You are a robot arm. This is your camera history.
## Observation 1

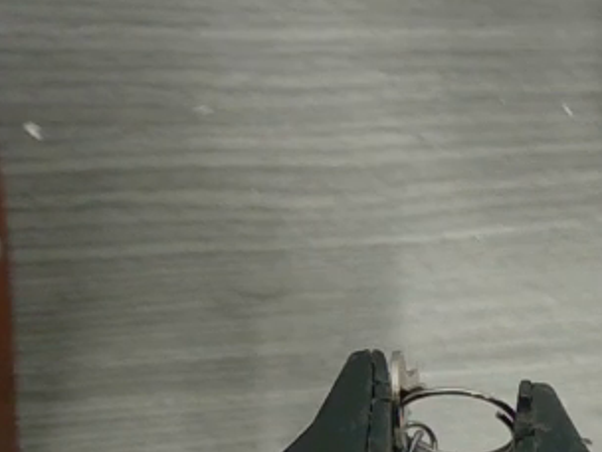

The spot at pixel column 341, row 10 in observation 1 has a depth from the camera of 21.5 centimetres.
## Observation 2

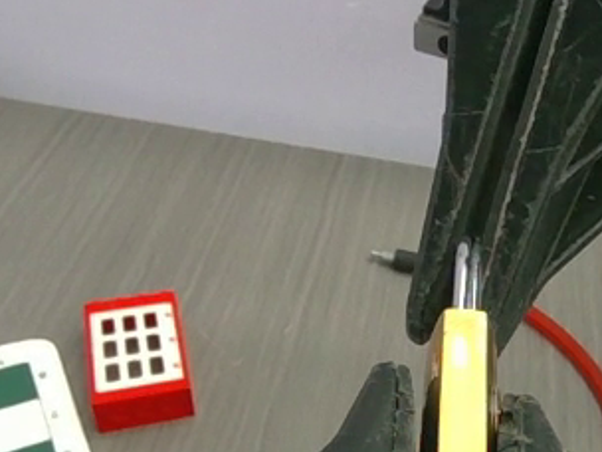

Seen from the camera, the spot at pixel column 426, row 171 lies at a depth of 85.2 centimetres.
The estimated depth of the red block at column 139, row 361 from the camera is 61.8 centimetres.
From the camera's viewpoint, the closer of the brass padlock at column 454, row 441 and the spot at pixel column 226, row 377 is the brass padlock at column 454, row 441.
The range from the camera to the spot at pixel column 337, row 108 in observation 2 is 88.6 centimetres.
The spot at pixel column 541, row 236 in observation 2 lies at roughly 16.5 centimetres from the camera.
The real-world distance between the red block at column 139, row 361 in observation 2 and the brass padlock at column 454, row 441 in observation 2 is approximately 51.8 centimetres.
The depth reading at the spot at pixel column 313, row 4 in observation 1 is 21.5 centimetres.
